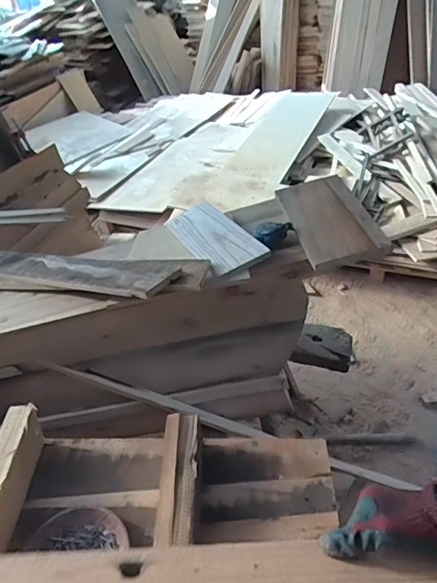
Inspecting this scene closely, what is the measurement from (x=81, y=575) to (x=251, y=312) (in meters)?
0.672

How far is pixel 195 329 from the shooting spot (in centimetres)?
106.0

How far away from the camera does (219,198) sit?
101.09 inches

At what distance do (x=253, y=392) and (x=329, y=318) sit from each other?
120.1 centimetres

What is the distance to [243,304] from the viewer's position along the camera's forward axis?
3.391ft

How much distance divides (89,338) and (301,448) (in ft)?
1.689

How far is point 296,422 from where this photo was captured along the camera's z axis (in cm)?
177.5

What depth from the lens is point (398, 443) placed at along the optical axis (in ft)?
5.420

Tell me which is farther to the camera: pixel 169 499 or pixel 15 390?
pixel 15 390

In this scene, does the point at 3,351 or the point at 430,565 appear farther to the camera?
the point at 3,351

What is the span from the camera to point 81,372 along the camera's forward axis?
1.054 meters

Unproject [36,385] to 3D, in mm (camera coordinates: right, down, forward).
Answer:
(-432, 223, 1100)

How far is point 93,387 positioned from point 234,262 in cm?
44.2

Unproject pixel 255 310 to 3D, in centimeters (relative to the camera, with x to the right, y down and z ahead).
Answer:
(8.3, 4.4, 104.6)

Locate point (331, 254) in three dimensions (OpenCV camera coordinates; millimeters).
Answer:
(231, -75, 948)

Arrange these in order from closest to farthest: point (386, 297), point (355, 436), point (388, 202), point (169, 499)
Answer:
point (169, 499) < point (355, 436) < point (386, 297) < point (388, 202)

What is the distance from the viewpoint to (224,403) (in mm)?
1167

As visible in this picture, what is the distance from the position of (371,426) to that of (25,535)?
1.298m

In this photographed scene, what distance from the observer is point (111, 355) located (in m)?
1.068

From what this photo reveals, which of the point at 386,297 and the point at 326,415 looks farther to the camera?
the point at 386,297

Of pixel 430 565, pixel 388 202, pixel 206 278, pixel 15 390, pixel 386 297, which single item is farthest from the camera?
pixel 388 202

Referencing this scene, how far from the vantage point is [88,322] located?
1.027 metres

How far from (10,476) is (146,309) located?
405mm
